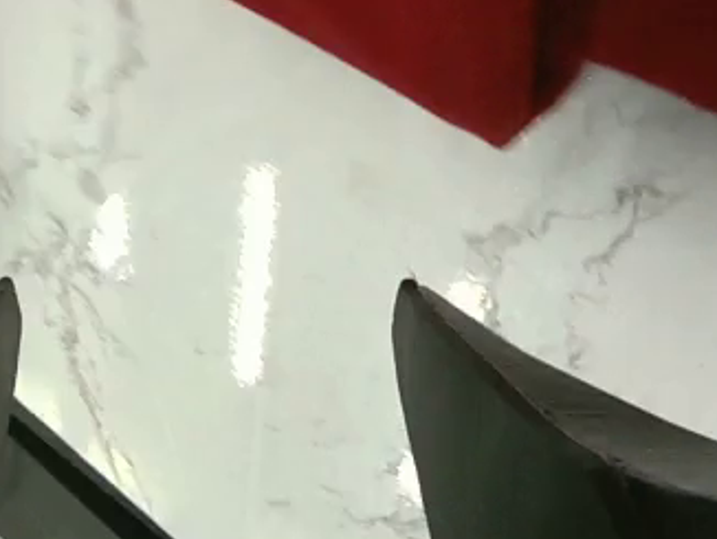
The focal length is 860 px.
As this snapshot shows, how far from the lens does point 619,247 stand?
182mm

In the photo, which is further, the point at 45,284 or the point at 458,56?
the point at 45,284

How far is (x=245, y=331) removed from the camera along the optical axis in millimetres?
271

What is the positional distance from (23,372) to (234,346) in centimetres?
16.8

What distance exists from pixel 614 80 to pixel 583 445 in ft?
0.31

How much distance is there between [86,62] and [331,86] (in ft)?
0.31

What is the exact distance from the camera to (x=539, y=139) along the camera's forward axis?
0.18 metres

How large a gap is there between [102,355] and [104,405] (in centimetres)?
3.1

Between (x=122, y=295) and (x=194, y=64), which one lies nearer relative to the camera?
(x=194, y=64)

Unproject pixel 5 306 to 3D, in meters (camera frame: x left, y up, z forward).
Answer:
(0.058, -0.006, 0.135)

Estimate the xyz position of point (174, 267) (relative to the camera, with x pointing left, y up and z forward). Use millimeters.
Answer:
(60, 1, 276)

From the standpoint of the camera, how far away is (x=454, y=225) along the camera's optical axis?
0.20 m

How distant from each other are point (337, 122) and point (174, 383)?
0.476ft

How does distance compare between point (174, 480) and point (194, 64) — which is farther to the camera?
point (174, 480)

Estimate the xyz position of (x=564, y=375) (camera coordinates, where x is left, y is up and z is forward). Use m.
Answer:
(-0.024, -0.012, 0.109)

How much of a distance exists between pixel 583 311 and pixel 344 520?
130 millimetres

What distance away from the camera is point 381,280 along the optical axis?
22.5 centimetres

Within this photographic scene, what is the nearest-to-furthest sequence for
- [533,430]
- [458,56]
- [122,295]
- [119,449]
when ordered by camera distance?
[533,430], [458,56], [122,295], [119,449]

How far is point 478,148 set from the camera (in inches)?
7.41

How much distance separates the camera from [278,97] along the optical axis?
0.21 meters

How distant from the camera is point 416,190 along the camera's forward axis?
0.668ft

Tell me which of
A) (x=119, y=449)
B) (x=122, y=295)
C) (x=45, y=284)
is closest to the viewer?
(x=122, y=295)

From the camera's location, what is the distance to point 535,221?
0.19 m
